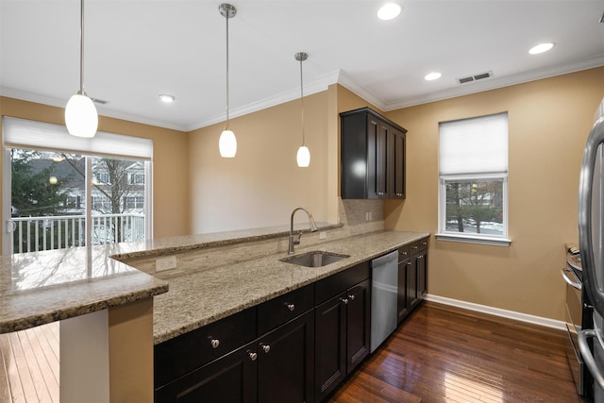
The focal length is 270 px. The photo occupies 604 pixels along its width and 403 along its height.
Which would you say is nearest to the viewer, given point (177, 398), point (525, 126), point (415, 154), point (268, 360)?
point (177, 398)

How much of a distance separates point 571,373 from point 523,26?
2.87 metres

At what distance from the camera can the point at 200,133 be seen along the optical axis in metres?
5.08

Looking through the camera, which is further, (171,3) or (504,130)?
(504,130)

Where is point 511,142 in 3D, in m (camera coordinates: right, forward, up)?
(2.47, 3.15, 0.70)

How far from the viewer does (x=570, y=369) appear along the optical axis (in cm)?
221

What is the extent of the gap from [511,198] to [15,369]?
4.69 metres

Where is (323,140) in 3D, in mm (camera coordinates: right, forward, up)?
(261, 3281, 754)

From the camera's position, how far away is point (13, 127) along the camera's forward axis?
344 centimetres

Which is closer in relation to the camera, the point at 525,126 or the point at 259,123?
the point at 525,126

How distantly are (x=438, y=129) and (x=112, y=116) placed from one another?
496 centimetres

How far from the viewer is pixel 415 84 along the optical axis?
3344mm

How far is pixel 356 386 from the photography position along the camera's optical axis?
80.0 inches

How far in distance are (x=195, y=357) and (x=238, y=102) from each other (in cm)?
361

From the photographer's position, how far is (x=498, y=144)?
328 centimetres

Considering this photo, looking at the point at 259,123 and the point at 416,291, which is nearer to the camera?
the point at 416,291

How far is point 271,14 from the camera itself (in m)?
2.08

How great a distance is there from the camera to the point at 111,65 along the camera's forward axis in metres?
2.88

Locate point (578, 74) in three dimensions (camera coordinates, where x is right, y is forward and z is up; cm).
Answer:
(288, 279, 133)

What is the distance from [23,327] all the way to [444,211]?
159 inches

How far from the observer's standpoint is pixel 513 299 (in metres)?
3.13

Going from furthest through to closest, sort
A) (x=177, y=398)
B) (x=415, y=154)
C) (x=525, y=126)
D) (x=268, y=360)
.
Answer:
(x=415, y=154), (x=525, y=126), (x=268, y=360), (x=177, y=398)

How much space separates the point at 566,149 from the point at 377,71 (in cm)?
217
